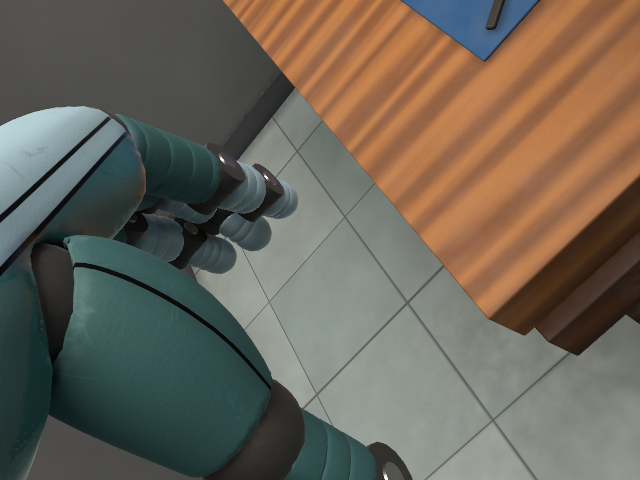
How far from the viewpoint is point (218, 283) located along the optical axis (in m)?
1.837

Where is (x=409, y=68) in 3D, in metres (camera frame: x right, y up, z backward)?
(0.079, 0.150, -0.532)

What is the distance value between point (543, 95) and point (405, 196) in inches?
4.99

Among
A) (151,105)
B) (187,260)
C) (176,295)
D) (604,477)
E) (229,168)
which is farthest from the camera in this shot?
(151,105)

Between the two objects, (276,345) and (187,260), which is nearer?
(187,260)

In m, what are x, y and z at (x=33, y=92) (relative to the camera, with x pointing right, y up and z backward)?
(-0.741, 0.381, -1.567)

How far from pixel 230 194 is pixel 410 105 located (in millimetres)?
391

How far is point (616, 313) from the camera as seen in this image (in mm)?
456

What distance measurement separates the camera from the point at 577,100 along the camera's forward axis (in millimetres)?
415

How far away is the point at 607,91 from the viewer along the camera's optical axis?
40.3cm

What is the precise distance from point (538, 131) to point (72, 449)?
102.8cm

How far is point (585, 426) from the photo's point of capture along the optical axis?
1038mm

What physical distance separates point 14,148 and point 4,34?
1.611 m

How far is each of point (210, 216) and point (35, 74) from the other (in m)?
1.584

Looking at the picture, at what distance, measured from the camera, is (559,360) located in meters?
1.101

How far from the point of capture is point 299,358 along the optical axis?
1.524 metres

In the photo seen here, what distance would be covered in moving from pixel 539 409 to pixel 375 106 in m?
0.780

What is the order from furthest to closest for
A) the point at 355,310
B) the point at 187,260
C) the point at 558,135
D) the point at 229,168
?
the point at 355,310 > the point at 558,135 > the point at 187,260 > the point at 229,168

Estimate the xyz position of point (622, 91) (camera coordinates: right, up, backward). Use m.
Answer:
(0.198, 0.097, -0.396)

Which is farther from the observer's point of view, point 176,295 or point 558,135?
point 558,135

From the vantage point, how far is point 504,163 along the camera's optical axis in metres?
0.438

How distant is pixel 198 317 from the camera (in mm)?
84

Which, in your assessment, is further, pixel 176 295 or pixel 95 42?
pixel 95 42
